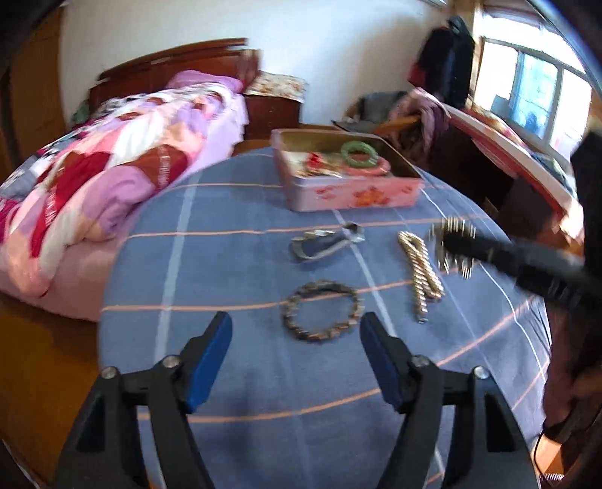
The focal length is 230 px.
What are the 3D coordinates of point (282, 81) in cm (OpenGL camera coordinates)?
(-10.3, 158.2, -164.5)

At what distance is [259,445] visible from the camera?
105 mm

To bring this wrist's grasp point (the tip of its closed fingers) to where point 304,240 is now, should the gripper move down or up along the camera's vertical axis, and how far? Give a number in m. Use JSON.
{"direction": "up", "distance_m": 0.050}

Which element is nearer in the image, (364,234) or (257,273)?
(257,273)

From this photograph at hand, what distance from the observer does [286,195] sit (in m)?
0.286

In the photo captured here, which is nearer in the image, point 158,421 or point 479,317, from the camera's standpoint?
point 158,421

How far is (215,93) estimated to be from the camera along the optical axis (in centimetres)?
116.2

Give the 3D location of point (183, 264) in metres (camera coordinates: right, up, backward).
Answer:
(-0.103, -0.008, -0.198)

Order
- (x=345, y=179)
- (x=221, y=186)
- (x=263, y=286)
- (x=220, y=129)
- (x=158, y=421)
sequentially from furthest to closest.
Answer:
1. (x=220, y=129)
2. (x=221, y=186)
3. (x=345, y=179)
4. (x=263, y=286)
5. (x=158, y=421)

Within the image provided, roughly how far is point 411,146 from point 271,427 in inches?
54.36

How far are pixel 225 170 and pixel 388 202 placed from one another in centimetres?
23.8

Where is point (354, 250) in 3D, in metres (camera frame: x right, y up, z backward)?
(0.065, 0.006, -0.238)

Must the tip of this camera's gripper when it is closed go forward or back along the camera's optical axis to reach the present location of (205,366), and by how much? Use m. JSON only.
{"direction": "back", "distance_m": 0.052}

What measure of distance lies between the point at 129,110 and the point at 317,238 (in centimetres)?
138.0

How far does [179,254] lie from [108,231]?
1.165 ft

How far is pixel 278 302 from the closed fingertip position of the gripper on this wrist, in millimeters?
58

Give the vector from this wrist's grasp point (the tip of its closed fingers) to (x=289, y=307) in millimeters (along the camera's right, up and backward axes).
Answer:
(-4, -7, -54)

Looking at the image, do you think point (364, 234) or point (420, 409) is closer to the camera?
point (420, 409)

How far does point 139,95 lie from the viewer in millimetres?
1311

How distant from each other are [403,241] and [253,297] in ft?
0.587

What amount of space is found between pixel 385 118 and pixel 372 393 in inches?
60.30

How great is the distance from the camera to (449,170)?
128.7 centimetres

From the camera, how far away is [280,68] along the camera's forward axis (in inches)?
67.49

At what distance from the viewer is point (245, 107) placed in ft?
5.625

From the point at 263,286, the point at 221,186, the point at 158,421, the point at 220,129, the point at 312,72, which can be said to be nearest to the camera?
the point at 158,421

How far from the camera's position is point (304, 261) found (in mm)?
221

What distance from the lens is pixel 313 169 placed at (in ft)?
0.984
